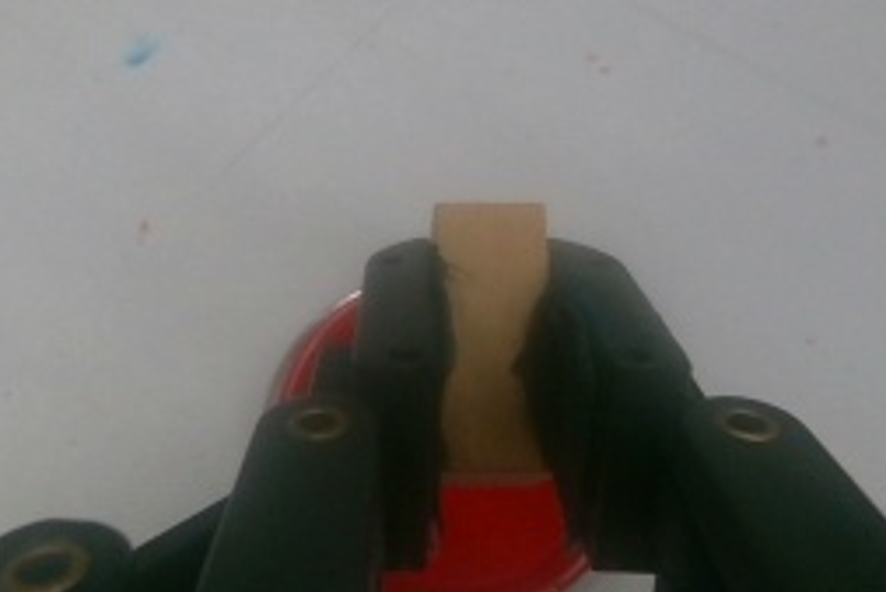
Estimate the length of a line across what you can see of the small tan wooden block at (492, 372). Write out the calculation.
Real span ~ 3.6 cm
Edges: (492, 204), (492, 478)
Apparent span = 478 - 204 = 274 px
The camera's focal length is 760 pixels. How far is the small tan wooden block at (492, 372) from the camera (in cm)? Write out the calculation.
Depth = focal length * real span / apparent span = 760 * 3.6 / 274 = 10.0 cm
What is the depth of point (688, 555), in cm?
7.0
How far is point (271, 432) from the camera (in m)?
0.073
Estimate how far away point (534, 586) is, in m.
0.147
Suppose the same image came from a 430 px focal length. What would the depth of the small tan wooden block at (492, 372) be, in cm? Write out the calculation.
Depth = focal length * real span / apparent span = 430 * 3.6 / 274 = 5.6 cm
